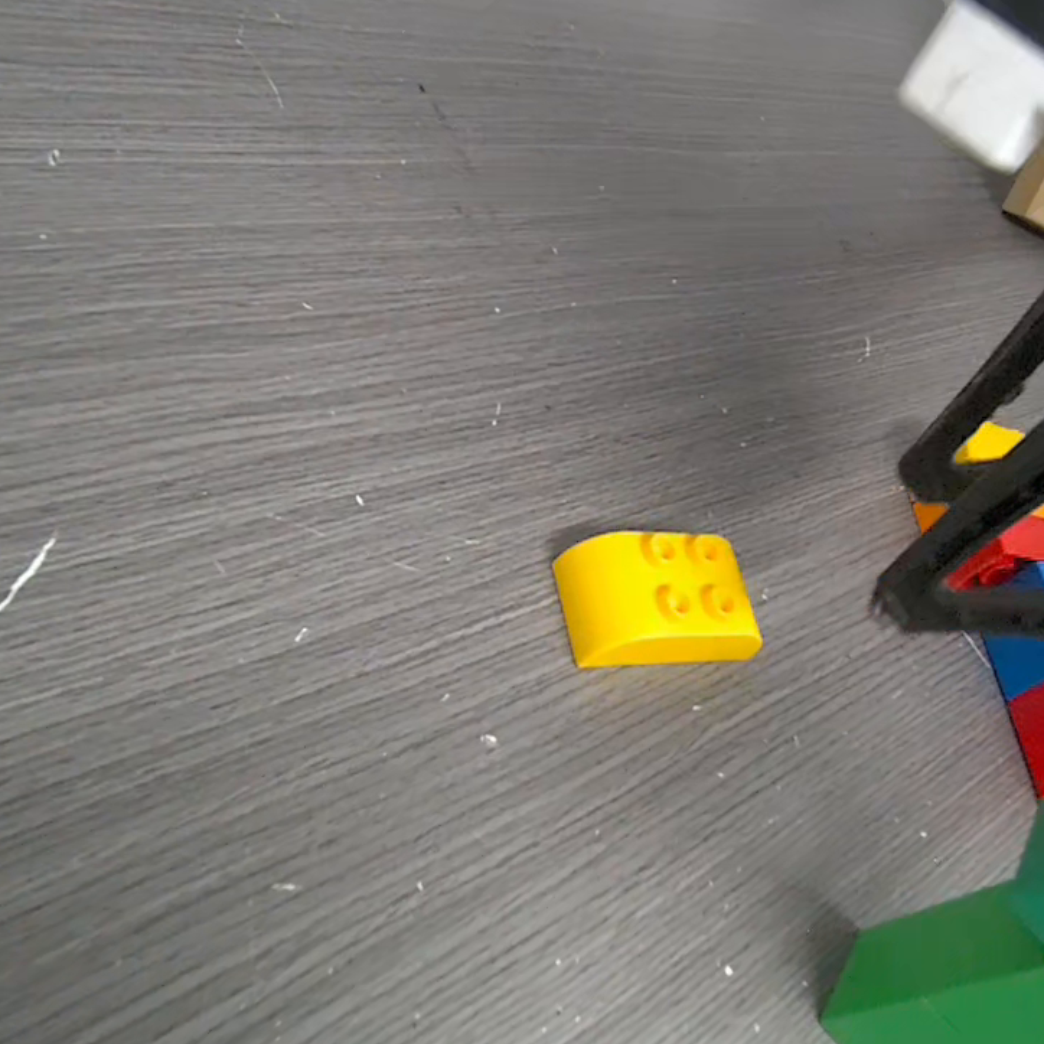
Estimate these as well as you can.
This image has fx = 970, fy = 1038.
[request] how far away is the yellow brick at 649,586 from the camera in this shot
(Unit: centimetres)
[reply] 27.2 cm
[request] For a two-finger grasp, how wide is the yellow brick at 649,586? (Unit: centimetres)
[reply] 3.6 cm
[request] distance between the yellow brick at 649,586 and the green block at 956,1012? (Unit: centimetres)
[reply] 12.2 cm
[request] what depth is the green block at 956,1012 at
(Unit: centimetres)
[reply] 21.8 cm
